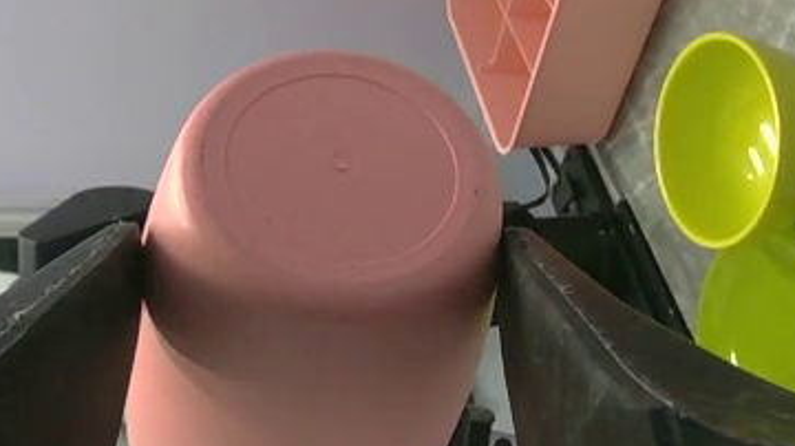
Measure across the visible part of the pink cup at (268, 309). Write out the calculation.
Physical span ≈ 5.3 cm
Edges: (148, 296), (483, 334)
Span in pixels = √((483 - 148)² + (334 - 296)²) = 337 px
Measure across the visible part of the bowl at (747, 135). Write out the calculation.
Physical span ≈ 10.6 cm
Edges: (709, 33), (775, 230)
Span in pixels = √((775 - 709)² + (230 - 33)²) = 208 px
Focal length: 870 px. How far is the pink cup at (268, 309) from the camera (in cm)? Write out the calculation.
Depth = focal length × physical span / span in pixels = 870 × 5.3 / 337 = 13.7 cm
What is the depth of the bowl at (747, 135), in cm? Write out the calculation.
Depth = focal length × physical span / span in pixels = 870 × 10.6 / 208 = 44.3 cm
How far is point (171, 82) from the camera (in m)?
0.894
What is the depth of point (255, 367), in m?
0.128
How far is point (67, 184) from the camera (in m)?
0.959
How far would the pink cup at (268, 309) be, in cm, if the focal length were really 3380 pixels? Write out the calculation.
Depth = focal length × physical span / span in pixels = 3380 × 5.3 / 337 = 53.2 cm
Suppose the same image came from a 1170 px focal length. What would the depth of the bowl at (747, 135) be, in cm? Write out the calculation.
Depth = focal length × physical span / span in pixels = 1170 × 10.6 / 208 = 59.6 cm
